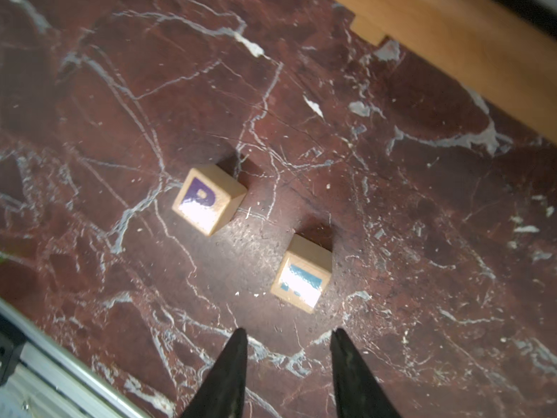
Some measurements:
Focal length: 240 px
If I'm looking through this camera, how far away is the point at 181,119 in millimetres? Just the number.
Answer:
168
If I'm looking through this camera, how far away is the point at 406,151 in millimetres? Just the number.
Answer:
141
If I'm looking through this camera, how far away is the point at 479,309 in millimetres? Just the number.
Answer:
151
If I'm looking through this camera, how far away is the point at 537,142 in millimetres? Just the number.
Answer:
126
